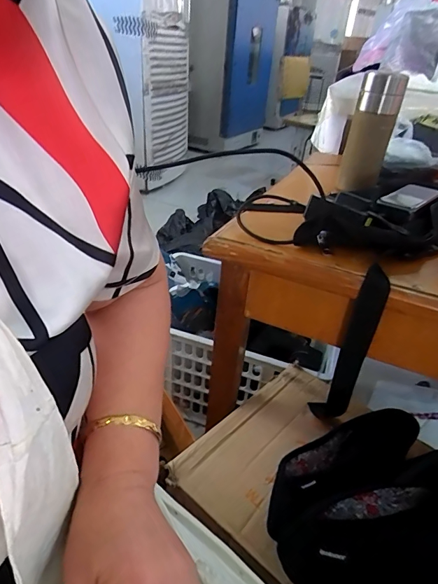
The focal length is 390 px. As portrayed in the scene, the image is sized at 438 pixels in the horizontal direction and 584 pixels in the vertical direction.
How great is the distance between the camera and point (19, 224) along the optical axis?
16.9 centimetres

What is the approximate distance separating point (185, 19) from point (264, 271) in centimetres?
221.7

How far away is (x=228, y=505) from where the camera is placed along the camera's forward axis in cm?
50.6

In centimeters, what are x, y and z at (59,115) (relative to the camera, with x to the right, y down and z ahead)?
(-7.5, -8.3, 18.3)

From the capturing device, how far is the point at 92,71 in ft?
0.64

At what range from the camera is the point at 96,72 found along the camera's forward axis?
19.7cm

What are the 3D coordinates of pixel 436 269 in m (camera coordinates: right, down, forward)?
(0.264, -0.028, 0.474)

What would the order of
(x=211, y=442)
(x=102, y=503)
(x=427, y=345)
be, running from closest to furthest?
(x=102, y=503) < (x=427, y=345) < (x=211, y=442)

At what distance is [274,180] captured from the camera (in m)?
2.54

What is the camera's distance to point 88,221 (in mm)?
203

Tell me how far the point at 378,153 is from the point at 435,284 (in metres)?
0.32

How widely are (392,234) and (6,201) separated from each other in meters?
0.42

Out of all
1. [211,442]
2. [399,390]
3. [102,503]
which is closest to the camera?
[102,503]

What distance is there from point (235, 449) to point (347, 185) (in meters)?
0.49

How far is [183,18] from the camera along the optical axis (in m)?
2.14

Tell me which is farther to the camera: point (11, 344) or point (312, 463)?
point (312, 463)

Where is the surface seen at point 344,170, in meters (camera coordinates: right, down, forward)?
(0.227, -0.220, 0.706)

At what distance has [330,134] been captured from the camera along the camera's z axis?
963mm

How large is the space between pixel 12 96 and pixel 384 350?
1.550 ft

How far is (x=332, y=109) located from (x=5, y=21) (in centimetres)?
92.0

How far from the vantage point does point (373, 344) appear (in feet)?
1.64

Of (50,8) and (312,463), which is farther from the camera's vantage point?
(312,463)
